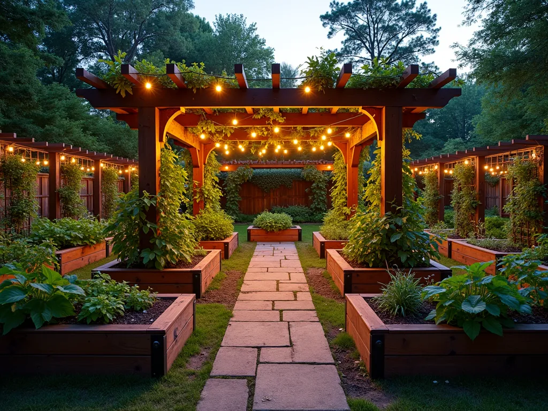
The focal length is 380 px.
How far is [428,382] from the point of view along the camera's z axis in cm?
248

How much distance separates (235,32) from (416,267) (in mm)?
20865

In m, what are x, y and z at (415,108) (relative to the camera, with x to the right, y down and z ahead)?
(1.91, -1.31, 5.11)

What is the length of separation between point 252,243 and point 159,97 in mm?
5764

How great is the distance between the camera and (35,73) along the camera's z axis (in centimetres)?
1123

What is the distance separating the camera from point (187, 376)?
2654 mm

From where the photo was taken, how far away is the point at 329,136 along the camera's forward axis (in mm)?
8047

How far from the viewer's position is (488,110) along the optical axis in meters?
16.3

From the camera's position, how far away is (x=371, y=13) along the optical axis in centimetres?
1917

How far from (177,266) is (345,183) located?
5067 mm

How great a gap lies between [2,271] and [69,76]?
1894 centimetres

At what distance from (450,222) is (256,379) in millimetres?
10843

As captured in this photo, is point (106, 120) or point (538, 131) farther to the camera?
point (106, 120)

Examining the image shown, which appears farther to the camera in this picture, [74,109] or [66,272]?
[74,109]

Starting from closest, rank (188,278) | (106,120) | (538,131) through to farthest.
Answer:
1. (188,278)
2. (538,131)
3. (106,120)

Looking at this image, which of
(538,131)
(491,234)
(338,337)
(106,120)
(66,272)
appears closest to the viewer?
(338,337)

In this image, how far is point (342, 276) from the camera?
4684 millimetres

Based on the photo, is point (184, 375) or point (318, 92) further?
point (318, 92)

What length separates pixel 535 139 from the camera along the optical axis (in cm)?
613

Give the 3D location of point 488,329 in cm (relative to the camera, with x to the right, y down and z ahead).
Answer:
(139, 81, 245)

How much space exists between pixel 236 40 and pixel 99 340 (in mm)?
22151

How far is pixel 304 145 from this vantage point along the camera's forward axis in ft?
29.8

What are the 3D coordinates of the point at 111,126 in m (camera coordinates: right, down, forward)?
(-7.32, -3.58, 17.02)
